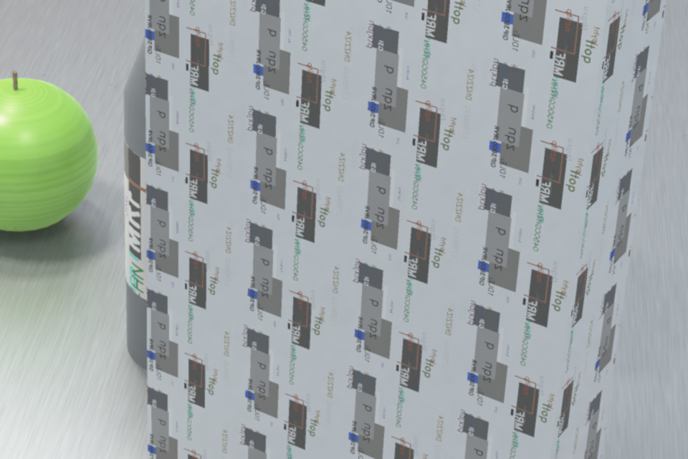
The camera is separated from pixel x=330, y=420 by 83.0cm.
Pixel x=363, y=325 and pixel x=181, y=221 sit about 8.9cm from each other.
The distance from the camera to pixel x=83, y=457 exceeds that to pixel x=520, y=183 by 17.5cm.
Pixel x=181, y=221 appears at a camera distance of 82.6cm.
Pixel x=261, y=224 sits 80.3cm from the camera.
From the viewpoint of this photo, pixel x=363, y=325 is 79.8cm away.
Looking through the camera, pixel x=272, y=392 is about 84.1cm away.
